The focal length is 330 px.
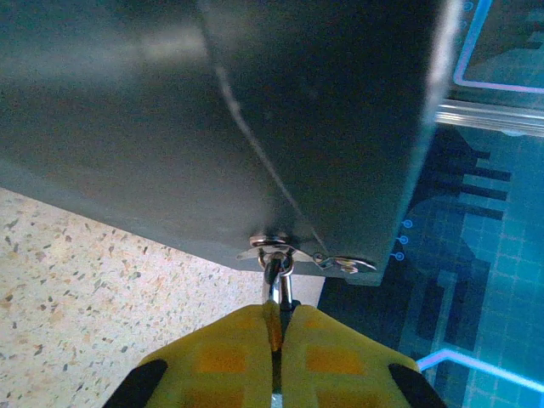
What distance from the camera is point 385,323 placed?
0.676m

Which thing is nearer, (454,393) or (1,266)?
(1,266)

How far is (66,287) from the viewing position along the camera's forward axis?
11.7 cm

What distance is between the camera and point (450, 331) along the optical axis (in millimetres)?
641

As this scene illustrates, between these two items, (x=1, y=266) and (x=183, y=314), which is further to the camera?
(x=183, y=314)

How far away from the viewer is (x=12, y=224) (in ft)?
0.311

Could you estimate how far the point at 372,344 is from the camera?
0.225 ft

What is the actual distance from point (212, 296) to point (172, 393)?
174 millimetres

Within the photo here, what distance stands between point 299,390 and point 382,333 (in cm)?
69.7

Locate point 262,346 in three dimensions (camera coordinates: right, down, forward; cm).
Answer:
(-0.2, 2.9, 6.7)

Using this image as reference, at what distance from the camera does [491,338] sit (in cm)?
61.9

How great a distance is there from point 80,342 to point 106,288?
0.87 inches

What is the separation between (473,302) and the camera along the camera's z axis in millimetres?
644

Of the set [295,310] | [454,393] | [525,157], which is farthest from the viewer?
[525,157]

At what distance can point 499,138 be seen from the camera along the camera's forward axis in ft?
2.348

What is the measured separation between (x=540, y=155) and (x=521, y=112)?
97 millimetres

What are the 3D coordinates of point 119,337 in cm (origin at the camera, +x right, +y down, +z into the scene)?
(-6.9, 6.0, 14.8)
